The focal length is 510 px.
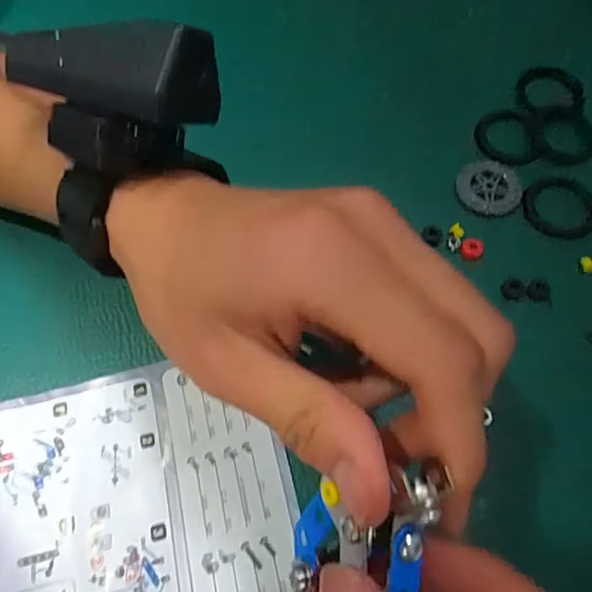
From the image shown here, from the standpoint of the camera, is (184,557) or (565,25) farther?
(565,25)

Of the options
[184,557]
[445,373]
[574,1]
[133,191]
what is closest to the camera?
[445,373]

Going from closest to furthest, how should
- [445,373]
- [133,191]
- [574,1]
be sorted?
[445,373] < [133,191] < [574,1]

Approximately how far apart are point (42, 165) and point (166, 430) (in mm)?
117

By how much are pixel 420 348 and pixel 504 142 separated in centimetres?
21.1

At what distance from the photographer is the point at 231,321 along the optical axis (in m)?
0.14

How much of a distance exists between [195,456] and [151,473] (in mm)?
19

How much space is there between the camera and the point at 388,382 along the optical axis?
165 mm

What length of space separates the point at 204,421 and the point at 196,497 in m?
0.03

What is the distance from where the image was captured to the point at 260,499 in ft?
0.68

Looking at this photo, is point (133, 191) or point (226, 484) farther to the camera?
point (226, 484)

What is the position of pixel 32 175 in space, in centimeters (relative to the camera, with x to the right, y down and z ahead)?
(-10.1, -4.6, 19.3)

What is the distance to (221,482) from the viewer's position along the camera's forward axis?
20.9cm

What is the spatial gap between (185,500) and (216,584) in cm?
3.3

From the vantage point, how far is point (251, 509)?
0.20m

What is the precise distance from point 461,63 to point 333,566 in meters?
0.68

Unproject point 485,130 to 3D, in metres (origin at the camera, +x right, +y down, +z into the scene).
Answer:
(0.108, -0.095, 0.288)

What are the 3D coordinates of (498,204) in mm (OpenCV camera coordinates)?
(106, -48, 264)

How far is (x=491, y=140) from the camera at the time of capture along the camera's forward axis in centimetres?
28.4

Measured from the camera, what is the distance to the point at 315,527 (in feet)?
0.47

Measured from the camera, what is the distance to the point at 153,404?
0.22 meters

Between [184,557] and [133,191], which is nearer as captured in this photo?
[133,191]

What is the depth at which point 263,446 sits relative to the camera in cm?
21.4
